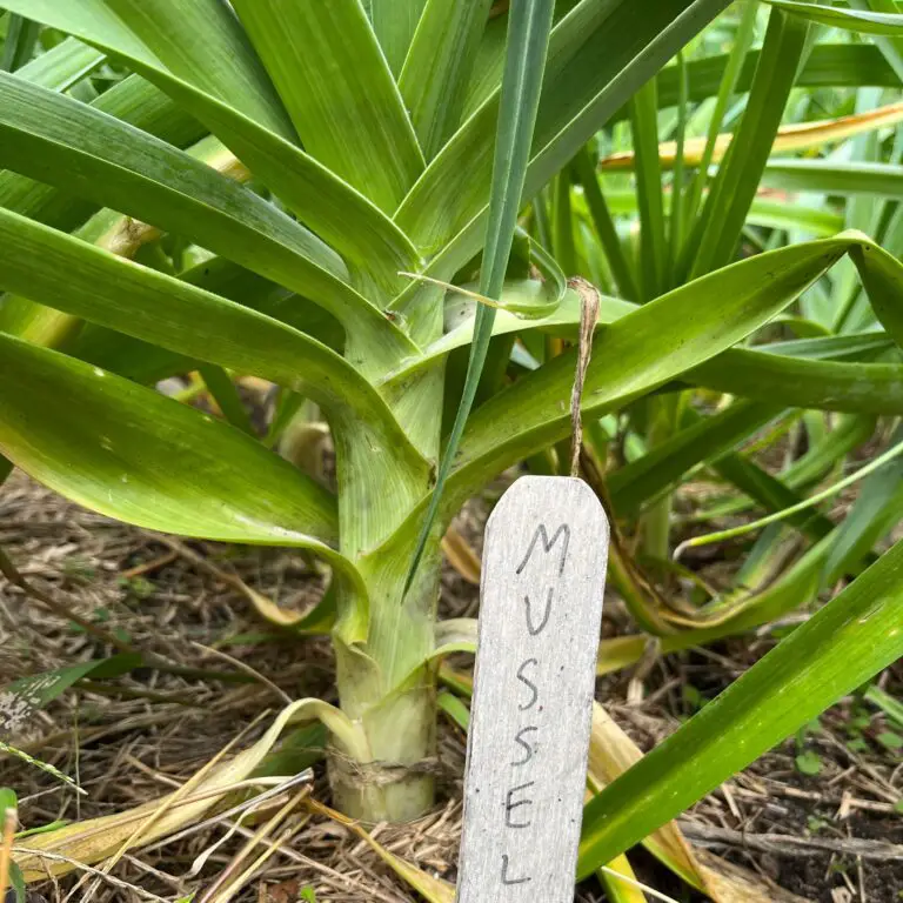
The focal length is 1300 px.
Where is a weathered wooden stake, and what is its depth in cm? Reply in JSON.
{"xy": [532, 691], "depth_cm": 44.4}
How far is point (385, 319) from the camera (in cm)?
50.8
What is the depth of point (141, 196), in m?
0.469
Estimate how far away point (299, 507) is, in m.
0.545
